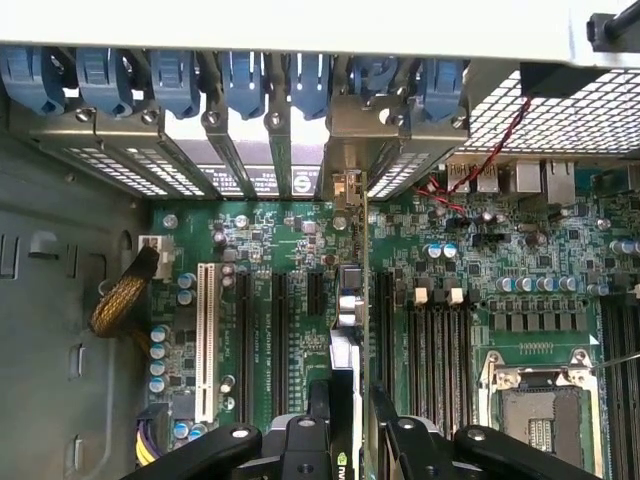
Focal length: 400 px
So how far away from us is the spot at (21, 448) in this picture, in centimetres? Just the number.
13.2
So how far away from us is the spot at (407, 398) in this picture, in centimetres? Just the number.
22.9
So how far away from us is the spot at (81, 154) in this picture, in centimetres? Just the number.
14.2
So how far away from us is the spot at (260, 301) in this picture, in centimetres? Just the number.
23.1
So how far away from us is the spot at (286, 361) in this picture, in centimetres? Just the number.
22.8
